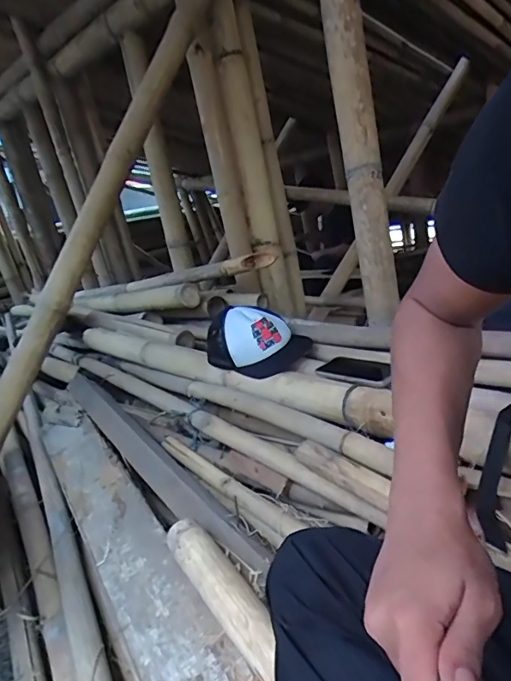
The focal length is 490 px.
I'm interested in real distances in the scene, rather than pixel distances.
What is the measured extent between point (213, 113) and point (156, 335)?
2.039 feet

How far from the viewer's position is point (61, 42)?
4.308ft

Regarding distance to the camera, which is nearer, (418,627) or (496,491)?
(418,627)

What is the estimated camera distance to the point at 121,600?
0.681 metres

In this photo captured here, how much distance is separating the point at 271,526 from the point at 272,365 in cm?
36.2

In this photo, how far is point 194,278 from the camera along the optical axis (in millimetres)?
1403

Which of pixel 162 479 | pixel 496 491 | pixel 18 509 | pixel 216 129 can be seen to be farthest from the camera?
pixel 216 129

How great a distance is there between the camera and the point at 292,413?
2.999ft

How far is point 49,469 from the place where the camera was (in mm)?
1027

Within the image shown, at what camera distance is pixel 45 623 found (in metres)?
0.698

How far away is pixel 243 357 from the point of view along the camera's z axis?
104.6cm

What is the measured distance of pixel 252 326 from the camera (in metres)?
1.051

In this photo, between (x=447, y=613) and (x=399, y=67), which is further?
(x=399, y=67)

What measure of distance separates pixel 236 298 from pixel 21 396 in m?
0.638

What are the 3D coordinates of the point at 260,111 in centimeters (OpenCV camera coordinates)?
(1.3, -64.3, 136.9)

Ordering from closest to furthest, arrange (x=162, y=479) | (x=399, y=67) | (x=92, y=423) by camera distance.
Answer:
(x=162, y=479)
(x=92, y=423)
(x=399, y=67)

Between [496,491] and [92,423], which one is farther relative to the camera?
[92,423]

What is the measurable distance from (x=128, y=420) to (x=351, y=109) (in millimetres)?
850

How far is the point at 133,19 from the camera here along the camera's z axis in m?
1.224

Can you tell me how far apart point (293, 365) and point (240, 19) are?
90.7 cm

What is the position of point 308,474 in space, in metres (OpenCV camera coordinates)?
(0.086, 0.218, 0.792)

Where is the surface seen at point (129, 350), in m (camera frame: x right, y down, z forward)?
(-0.348, 0.027, 1.349)

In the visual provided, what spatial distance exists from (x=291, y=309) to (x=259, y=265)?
1.068 feet
